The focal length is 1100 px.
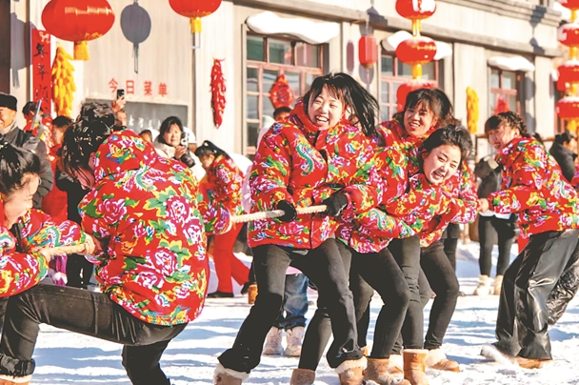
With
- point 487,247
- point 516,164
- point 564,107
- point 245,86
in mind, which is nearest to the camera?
point 516,164

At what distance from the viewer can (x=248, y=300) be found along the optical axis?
414 inches

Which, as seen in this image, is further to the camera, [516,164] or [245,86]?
[245,86]

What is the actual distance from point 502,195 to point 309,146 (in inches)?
69.2

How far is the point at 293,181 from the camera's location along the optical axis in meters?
5.56

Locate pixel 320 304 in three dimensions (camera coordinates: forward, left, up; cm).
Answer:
(581, -16, -59)

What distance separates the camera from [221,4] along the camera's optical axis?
49.4 feet

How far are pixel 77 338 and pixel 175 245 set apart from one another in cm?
382

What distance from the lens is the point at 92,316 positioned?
4470 millimetres

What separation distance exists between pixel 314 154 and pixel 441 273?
1.58 metres

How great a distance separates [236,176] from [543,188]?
357cm

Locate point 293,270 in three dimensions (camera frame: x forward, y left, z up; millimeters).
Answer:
(7607, -30, -538)

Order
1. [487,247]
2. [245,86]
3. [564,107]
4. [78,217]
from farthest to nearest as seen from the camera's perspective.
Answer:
[564,107], [245,86], [487,247], [78,217]

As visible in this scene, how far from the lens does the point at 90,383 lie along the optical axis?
20.8ft

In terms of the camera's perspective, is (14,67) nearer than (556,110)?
Yes

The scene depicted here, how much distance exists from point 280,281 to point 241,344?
37 cm

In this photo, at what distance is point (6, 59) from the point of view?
12304 mm

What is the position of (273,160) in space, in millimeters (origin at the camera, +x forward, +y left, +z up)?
(5511, 79, 160)

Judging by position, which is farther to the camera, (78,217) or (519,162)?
(78,217)

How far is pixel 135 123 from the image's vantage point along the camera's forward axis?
13762mm

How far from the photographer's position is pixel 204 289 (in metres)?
4.63

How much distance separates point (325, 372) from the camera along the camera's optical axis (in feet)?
21.8

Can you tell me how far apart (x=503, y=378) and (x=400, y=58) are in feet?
37.1
